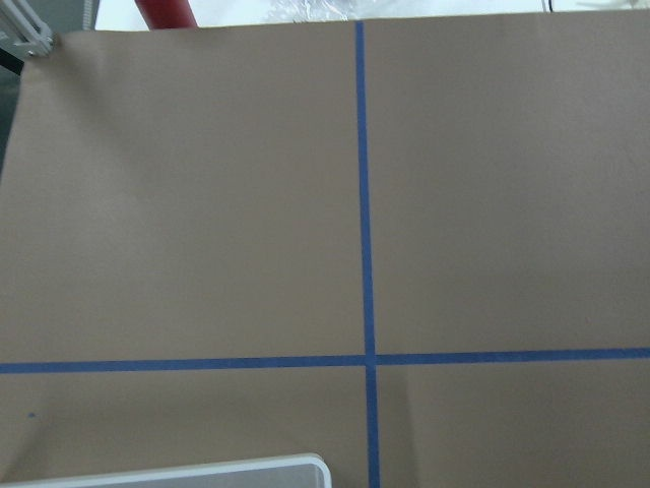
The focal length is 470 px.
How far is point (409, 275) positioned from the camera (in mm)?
464

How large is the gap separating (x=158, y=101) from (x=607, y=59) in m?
0.509

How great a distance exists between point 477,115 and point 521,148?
2.33 inches

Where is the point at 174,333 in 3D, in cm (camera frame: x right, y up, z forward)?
(-14.6, -8.4, 45.6)

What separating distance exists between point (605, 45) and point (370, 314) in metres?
0.410

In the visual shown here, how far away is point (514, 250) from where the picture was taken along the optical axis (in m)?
0.466

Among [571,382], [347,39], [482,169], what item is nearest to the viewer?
[571,382]

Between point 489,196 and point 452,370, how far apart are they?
18.0 cm

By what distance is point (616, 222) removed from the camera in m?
0.470

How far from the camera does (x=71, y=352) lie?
0.455 meters

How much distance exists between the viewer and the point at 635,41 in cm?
53.2

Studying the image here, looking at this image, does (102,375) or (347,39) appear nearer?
(102,375)

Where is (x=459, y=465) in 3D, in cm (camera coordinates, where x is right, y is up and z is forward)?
(11.7, -19.0, 41.0)

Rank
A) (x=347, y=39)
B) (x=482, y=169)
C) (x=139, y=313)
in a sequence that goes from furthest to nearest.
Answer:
(x=347, y=39) → (x=482, y=169) → (x=139, y=313)

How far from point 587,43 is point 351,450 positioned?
508mm

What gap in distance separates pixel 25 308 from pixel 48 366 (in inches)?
2.57

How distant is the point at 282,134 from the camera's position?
518 millimetres

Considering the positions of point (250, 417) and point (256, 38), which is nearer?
point (250, 417)

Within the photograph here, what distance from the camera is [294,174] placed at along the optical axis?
0.503 m

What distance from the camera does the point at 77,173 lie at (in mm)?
515

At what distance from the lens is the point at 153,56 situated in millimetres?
558

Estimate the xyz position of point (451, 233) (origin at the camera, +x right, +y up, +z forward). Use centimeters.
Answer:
(12.7, 1.4, 47.5)

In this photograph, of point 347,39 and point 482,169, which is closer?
point 482,169
